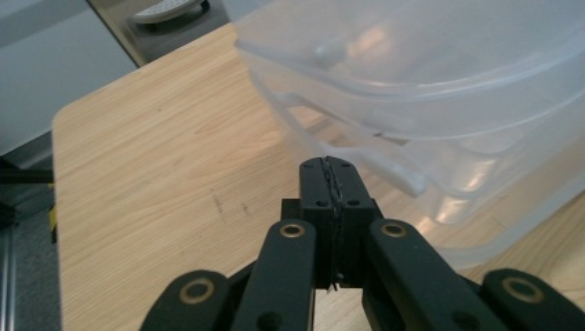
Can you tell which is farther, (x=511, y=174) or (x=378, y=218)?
(x=511, y=174)

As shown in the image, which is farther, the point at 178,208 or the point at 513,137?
the point at 178,208

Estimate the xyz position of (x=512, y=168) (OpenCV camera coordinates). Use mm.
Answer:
(165, 3, 223)

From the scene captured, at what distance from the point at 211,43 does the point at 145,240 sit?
291 mm

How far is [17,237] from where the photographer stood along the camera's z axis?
42.49 inches

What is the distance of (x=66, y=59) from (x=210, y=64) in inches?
43.63

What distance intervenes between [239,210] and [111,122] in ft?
0.752

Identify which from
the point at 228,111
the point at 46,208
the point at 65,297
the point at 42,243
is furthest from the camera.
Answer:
the point at 46,208

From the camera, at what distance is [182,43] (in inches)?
63.08

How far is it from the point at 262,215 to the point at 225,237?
0.036 meters

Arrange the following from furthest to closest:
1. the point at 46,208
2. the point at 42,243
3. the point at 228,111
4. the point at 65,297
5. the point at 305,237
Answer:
the point at 46,208
the point at 42,243
the point at 228,111
the point at 65,297
the point at 305,237

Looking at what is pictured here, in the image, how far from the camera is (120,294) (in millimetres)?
241

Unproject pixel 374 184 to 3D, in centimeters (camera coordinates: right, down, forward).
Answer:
(6.7, 1.6, 24.6)

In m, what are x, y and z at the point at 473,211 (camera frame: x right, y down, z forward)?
(0.134, 0.034, 0.220)

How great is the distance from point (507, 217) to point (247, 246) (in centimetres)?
19.5

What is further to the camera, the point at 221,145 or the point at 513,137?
the point at 221,145

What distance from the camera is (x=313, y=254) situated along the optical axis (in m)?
0.065

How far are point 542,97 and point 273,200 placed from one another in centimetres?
24.0

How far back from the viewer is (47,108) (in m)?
1.225

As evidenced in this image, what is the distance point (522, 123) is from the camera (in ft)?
0.782

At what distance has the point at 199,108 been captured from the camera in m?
0.351

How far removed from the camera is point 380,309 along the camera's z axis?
69mm

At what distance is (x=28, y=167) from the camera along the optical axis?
4.193 feet
